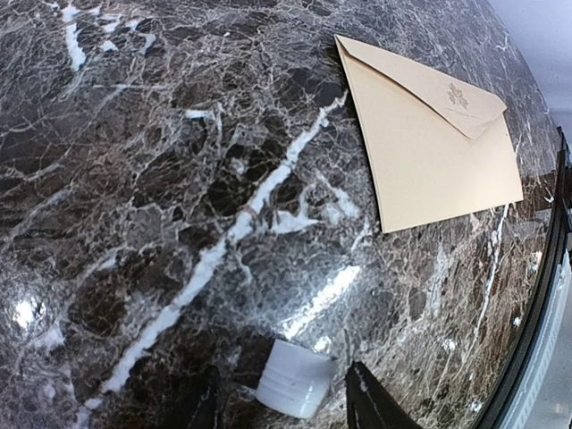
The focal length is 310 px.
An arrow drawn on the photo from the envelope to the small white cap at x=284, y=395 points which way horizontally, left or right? left
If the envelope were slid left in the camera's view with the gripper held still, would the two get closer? yes
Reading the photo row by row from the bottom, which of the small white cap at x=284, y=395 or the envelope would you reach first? the small white cap
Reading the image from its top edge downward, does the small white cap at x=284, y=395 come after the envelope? yes
